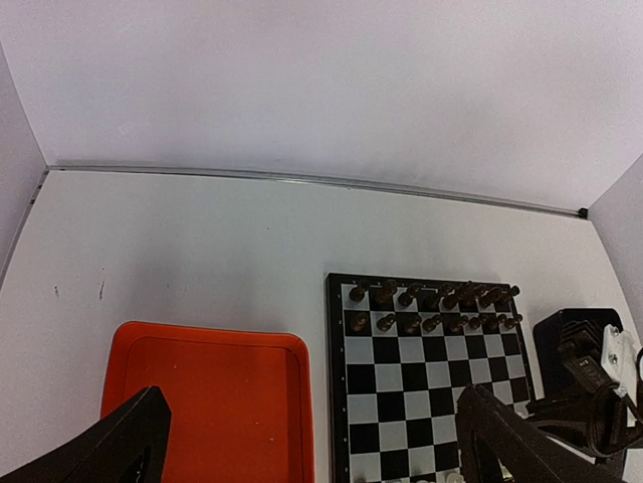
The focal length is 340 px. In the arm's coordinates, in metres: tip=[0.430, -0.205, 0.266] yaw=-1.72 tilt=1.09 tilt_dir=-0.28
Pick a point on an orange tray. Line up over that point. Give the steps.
Orange tray: at (235, 387)
Spot straight below the gripper: (249, 438)
Gap right in the picture ≈ -0.017 m
Gap up in the picture ≈ 0.052 m
Picture right, in the arm's axes = (cos(yaw), sin(yaw)) = (cos(-1.72), sin(-1.72)) = (-0.149, -0.989)
Picture up, in the arm's axes = (-sin(yaw), cos(yaw)) = (0.989, -0.149)
Move = gap right · picture right + gap up · picture up = -0.017 · (-0.149, -0.989) + 0.052 · (0.989, -0.149) = (0.054, 0.009) m
Goal = tip + move = (0.430, -0.205) + (0.054, 0.009) = (0.484, -0.196) m
Length of the move = √(0.054² + 0.009²) = 0.055 m
Already lined up (within 0.02 m)? 0.055 ≥ 0.02, so no
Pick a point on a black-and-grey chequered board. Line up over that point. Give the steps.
Black-and-grey chequered board: at (398, 381)
Spot straight below the gripper: (249, 438)
Gap right in the picture ≈ 0.155 m
Gap up in the picture ≈ 0.063 m
Picture right, in the arm's axes = (cos(yaw), sin(yaw)) = (cos(-1.72), sin(-1.72)) = (-0.149, -0.989)
Picture up, in the arm's axes = (-sin(yaw), cos(yaw)) = (0.989, -0.149)
Move = gap right · picture right + gap up · picture up = 0.155 · (-0.149, -0.989) + 0.063 · (0.989, -0.149) = (0.039, -0.163) m
Goal = tip + move = (0.430, -0.205) + (0.039, -0.163) = (0.469, -0.368) m
Length of the move = √(0.039² + (-0.163)²) = 0.168 m
Already lined up (within 0.02 m)? 0.168 ≥ 0.02, so no
